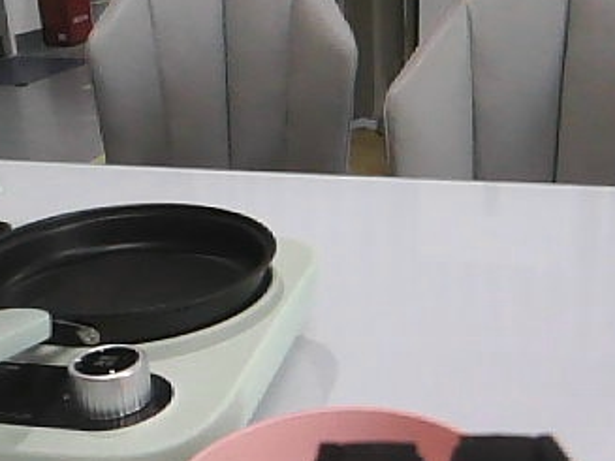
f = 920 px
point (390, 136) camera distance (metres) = 1.30
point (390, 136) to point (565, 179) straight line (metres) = 0.27
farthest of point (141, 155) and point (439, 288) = point (141, 155)
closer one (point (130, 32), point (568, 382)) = point (568, 382)
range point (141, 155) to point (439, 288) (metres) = 1.22
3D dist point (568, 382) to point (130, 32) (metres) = 1.40
